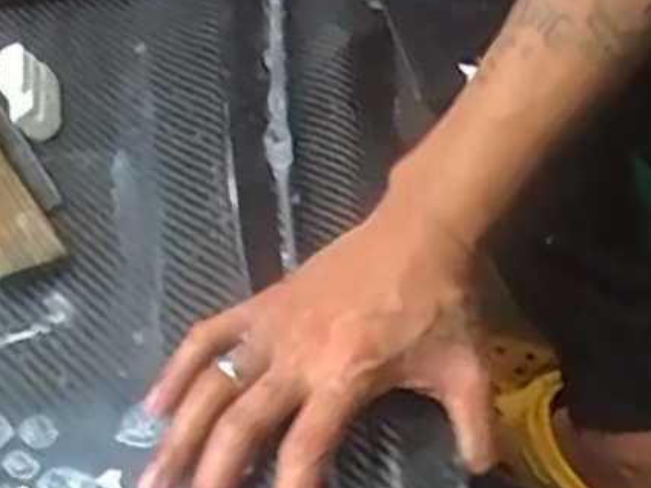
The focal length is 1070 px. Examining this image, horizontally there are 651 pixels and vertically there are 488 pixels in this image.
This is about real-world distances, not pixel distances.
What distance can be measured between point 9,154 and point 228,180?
0.366 feet

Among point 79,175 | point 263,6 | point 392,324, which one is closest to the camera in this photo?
point 392,324

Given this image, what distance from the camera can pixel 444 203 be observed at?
46.9 cm

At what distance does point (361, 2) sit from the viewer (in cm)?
67.4

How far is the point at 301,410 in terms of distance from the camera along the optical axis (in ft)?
1.42

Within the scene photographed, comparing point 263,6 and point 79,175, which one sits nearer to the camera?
point 79,175

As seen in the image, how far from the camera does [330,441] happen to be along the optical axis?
0.42 meters

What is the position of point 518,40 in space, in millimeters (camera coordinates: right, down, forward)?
(84, -89, 460)

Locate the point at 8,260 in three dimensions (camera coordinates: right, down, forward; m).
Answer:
(-0.145, 0.007, 0.510)

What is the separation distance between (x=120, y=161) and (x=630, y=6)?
0.28 m

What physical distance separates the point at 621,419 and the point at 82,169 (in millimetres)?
349

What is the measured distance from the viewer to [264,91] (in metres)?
0.64

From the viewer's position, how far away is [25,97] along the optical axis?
57.8 cm

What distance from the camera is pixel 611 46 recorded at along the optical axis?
0.45m

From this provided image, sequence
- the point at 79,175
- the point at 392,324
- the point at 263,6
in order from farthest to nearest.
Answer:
the point at 263,6, the point at 79,175, the point at 392,324

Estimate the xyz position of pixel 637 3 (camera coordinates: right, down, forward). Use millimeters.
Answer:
(131, -101, 438)

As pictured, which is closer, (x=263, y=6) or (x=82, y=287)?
(x=82, y=287)

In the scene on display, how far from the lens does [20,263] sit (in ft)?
1.68

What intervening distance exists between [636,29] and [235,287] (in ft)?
0.70

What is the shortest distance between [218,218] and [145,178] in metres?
0.06

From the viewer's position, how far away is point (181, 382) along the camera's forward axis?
18.09 inches

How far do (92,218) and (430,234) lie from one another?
0.577 feet
